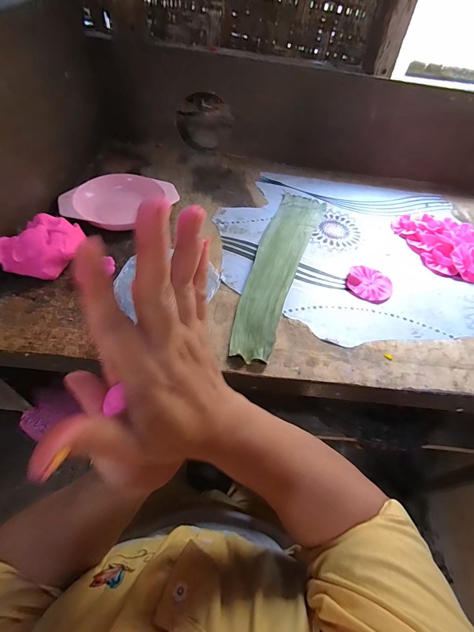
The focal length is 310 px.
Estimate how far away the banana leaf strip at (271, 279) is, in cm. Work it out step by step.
Edge pixels: (306, 197), (244, 362)
True span ≈ 28.6 cm
Span in the image = √((306 − 244)² + (362 − 197)²) = 176 px
Depth = focal length × true span / span in the image = 310 × 28.6 / 176 = 50.4 cm
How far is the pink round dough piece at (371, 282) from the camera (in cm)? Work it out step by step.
Edge pixels: (346, 277), (392, 294)
True span ≈ 7.8 cm
Span in the image = √((392 − 346)² + (294 − 277)²) = 49 px
Depth = focal length × true span / span in the image = 310 × 7.8 / 49 = 49.3 cm
